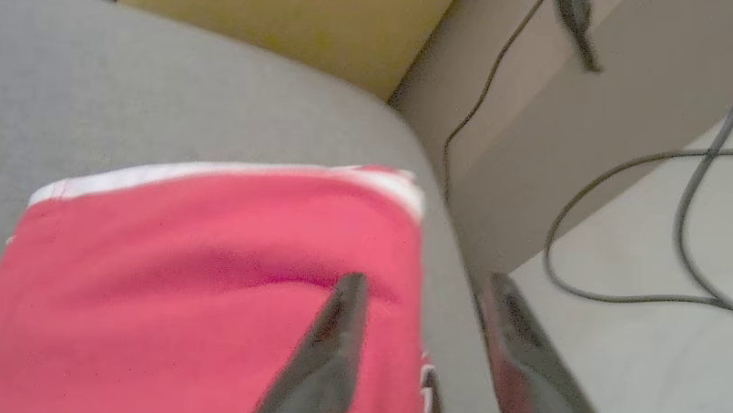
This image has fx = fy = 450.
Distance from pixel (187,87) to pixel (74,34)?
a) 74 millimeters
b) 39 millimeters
a

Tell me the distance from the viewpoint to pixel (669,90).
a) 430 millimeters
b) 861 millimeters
a

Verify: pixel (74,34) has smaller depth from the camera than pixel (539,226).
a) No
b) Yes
b

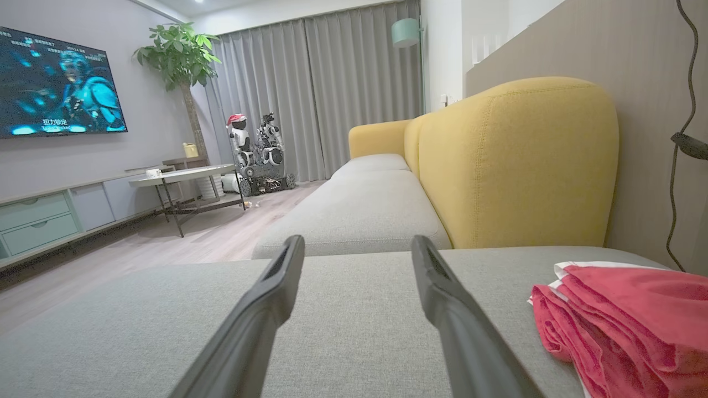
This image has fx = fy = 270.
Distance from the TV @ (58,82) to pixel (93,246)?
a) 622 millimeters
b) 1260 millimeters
b

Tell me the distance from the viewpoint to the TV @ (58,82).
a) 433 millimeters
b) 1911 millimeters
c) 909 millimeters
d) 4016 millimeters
b

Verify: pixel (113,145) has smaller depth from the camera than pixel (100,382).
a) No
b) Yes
a

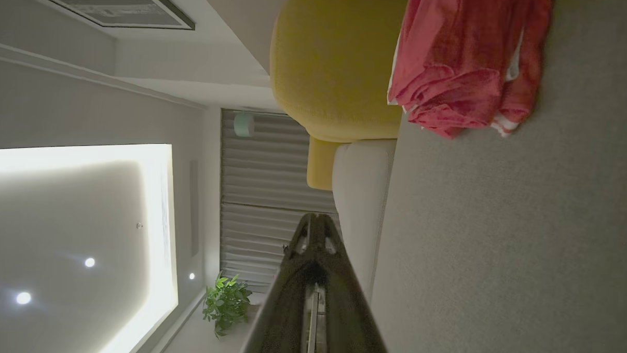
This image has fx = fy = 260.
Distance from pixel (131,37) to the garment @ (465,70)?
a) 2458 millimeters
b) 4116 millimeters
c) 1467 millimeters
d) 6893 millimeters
a

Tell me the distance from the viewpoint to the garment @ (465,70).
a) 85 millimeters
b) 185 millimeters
b

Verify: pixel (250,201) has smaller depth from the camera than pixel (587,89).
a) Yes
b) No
b

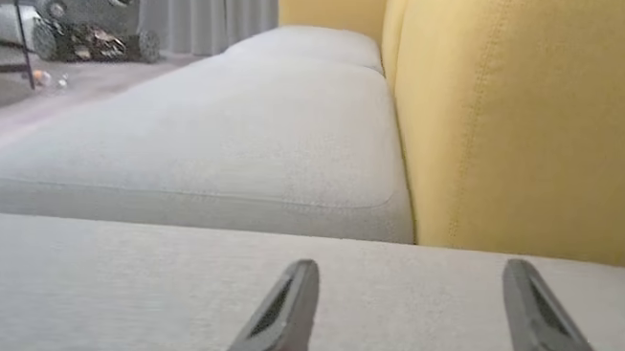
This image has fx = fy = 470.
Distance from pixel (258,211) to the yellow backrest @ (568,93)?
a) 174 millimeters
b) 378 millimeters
b

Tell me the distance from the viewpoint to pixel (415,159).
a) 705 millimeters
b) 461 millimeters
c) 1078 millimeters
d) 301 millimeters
a

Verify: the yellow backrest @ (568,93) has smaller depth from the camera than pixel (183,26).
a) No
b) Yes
b

